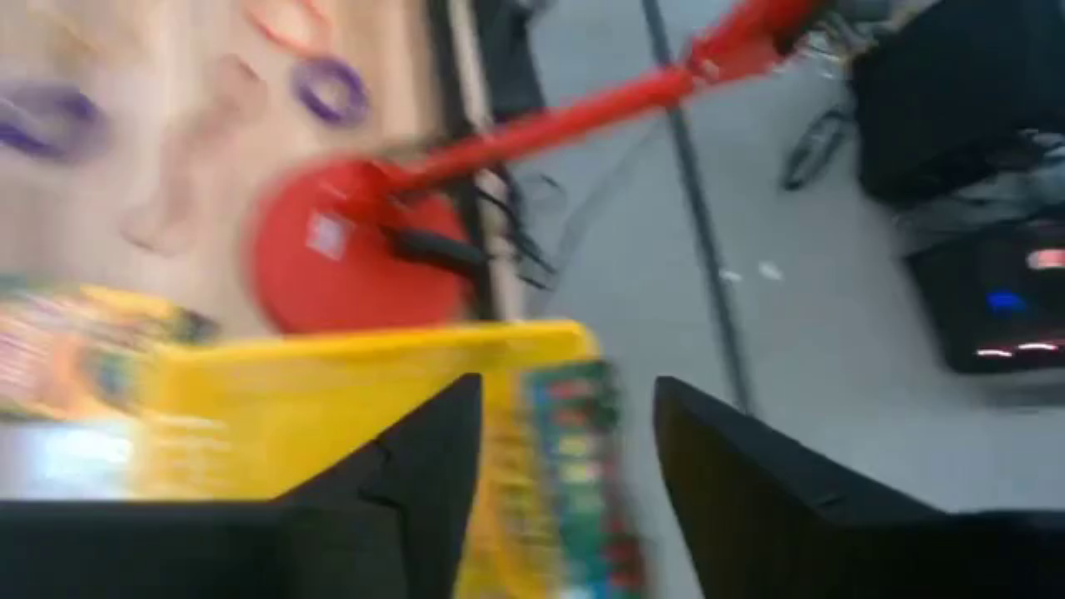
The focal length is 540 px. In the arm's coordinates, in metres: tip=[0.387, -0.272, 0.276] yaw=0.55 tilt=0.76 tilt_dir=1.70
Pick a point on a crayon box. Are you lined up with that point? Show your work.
Crayon box: pixel (574, 463)
Spot straight below the gripper: (394, 453)
Error right in the image ≈ 0.022 m
Error up in the image ≈ -0.012 m
Image right, in the arm's axes = (cos(yaw), sin(yaw)) = (cos(0.55), sin(0.55)) = (0.853, 0.523)
Image up, in the arm's axes = (-sin(yaw), cos(yaw)) = (-0.523, 0.853)
Move = error right × image right + error up × image up = 0.022 × (0.853, 0.523) + (-0.012) × (-0.523, 0.853) = (0.025, 0.001) m
New position = tip + move = (0.387, -0.272) + (0.025, 0.001) = (0.412, -0.271) m
Distance to move = √(0.025² + 0.001²) = 0.025 m
Lined up (within 0.02 m)? 0.025 ≥ 0.02, so no
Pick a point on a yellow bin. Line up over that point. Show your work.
Yellow bin: pixel (302, 418)
Spot straight below the gripper: (394, 453)
Error right in the image ≈ -0.056 m
Error up in the image ≈ 0.007 m
Image right, in the arm's axes = (cos(yaw), sin(yaw)) = (cos(0.55), sin(0.55)) = (0.853, 0.523)
Image up, in the arm's axes = (-sin(yaw), cos(yaw)) = (-0.523, 0.853)
Move = error right × image right + error up × image up = -0.056 × (0.853, 0.523) + 0.007 × (-0.523, 0.853) = (-0.051, -0.023) m
New position = tip + move = (0.387, -0.272) + (-0.051, -0.023) = (0.336, -0.295) m
Distance to move = √((-0.051)² + (-0.023)²) = 0.056 m
Already lined up (within 0.02 m)? 0.056 ≥ 0.02, so no
